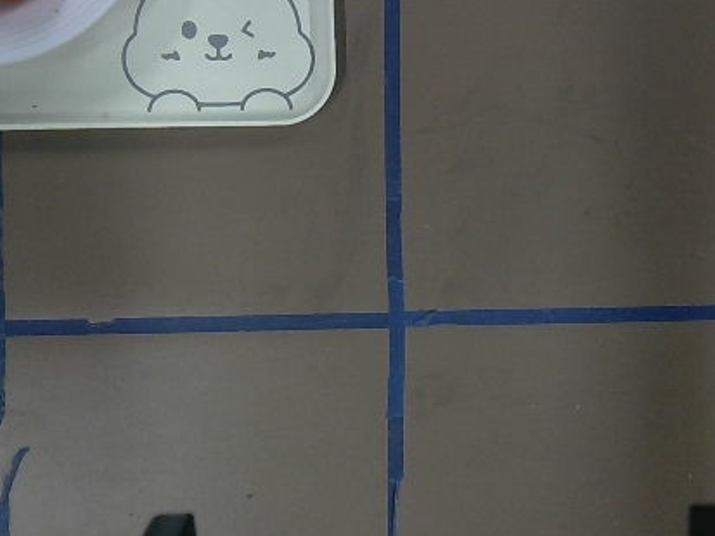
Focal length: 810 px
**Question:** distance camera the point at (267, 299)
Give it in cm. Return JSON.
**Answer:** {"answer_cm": 50.4}

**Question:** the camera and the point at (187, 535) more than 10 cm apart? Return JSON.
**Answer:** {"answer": true}

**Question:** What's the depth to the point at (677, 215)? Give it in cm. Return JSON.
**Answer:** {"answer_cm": 51.7}

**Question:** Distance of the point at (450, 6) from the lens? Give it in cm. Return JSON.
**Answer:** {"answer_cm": 50.0}

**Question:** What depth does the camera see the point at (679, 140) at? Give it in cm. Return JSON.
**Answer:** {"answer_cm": 51.4}

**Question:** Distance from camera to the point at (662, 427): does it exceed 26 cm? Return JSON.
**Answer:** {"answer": true}

